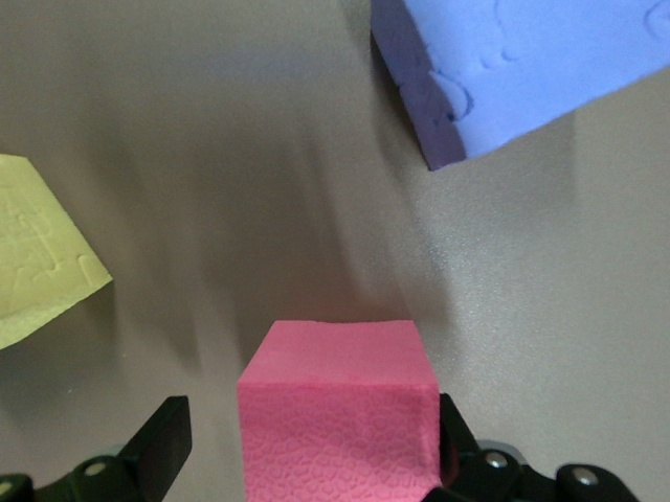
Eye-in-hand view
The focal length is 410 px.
- which way to nudge the arm for the red block at pixel (340, 409), left or right
= right
